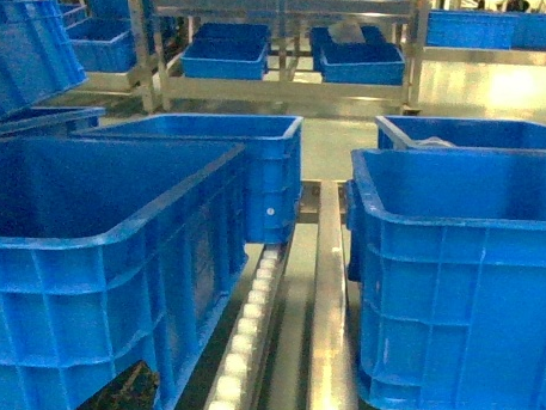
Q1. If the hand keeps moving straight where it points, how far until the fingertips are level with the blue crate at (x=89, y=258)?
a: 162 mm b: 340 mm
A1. a

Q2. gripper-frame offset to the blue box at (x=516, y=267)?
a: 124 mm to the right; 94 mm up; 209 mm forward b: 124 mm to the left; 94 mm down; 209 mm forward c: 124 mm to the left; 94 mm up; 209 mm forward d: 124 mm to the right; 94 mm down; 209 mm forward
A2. d

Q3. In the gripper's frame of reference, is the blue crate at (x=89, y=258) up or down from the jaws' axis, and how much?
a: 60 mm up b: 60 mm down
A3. b

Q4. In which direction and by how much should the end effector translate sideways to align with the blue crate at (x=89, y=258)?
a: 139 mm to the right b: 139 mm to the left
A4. b

